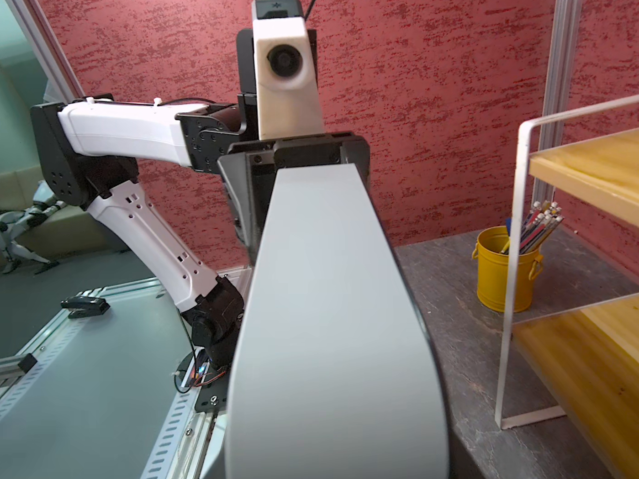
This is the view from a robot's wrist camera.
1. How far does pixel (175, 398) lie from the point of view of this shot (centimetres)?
~55.2 cm
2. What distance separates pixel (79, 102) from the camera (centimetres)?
~40.0 cm
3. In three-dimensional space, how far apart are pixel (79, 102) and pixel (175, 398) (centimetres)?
~44.2 cm
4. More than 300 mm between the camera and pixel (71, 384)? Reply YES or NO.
YES
